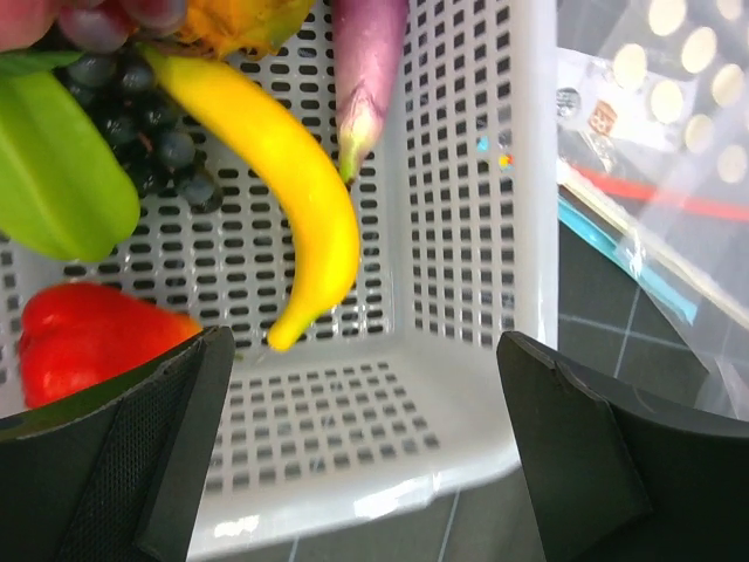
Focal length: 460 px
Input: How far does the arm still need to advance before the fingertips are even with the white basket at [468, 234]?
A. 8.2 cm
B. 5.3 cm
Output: A. 8.2 cm
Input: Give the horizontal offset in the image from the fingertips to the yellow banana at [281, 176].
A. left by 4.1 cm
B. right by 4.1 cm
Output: A. left by 4.1 cm
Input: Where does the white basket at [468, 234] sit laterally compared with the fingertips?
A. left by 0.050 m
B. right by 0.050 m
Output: B. right by 0.050 m
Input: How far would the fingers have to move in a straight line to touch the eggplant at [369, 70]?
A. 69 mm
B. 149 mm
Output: B. 149 mm
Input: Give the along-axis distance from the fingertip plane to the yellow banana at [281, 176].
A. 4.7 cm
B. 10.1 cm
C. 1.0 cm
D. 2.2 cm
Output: B. 10.1 cm
